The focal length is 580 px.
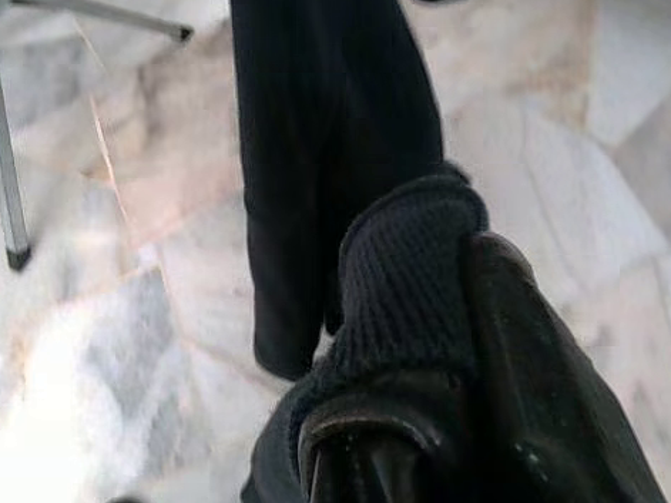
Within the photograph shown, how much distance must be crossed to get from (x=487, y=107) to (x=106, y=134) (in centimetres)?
59.0

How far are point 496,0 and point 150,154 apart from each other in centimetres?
59.5

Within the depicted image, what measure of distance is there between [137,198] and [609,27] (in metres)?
0.755

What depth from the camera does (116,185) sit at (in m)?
0.867

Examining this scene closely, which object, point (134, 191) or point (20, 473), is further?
point (134, 191)

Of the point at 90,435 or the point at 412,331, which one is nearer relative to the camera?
the point at 412,331

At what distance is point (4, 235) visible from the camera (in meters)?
0.805

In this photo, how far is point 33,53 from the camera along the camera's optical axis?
99.5 cm

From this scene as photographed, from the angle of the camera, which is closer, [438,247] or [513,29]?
[438,247]

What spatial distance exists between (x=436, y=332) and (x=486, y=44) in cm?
89.5

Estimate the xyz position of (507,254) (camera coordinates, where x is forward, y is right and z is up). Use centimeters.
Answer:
(7.6, 2.3, 0.0)

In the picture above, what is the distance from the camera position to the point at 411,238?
78 millimetres

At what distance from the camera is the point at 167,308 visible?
778mm

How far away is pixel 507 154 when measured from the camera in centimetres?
79.7

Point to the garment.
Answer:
[334,77]

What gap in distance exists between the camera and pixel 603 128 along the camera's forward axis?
79.6 cm

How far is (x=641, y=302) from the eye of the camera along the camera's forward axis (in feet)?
2.290

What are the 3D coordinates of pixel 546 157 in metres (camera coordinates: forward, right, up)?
(0.789, 0.295, 0.131)
